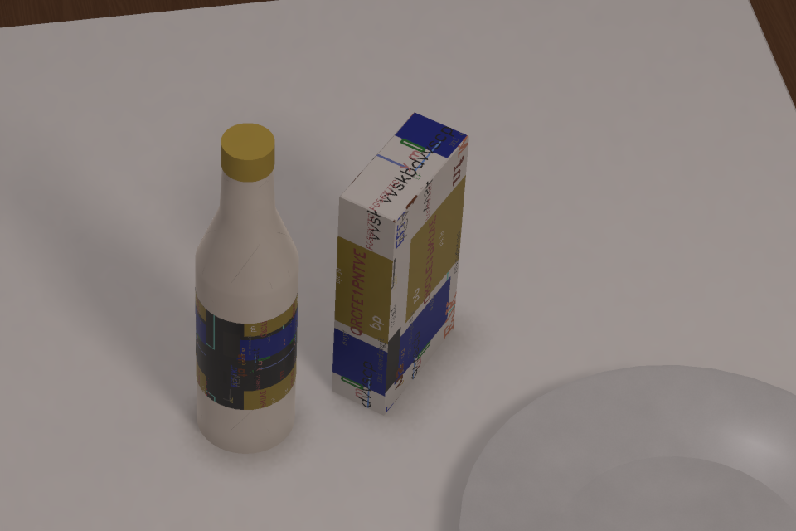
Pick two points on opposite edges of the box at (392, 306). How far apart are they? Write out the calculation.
Physical span ~ 18.8 cm
Edge pixels: (384, 414), (408, 119)
Apparent span = sqrt((408 - 384)**2 + (414 - 119)**2) = 296 px
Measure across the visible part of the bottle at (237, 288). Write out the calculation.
Physical span ~ 5.9 cm
Edge pixels: (195, 288), (298, 288)
Apparent span = 298 - 195 = 103 px
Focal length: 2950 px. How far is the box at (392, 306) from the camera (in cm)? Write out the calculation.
Distance from the camera = focal length * physical span / apparent span = 2950 * 18.8 / 296 = 187.4 cm
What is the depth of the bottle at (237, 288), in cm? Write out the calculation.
Distance from the camera = focal length * physical span / apparent span = 2950 * 5.9 / 103 = 169.0 cm
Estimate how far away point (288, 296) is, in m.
1.703
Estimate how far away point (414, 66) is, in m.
2.032
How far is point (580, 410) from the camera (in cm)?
179.4
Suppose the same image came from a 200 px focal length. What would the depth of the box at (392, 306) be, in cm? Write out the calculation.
Distance from the camera = focal length * physical span / apparent span = 200 * 18.8 / 296 = 12.7 cm
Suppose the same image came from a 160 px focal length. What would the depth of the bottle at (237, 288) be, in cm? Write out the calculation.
Distance from the camera = focal length * physical span / apparent span = 160 * 5.9 / 103 = 9.2 cm
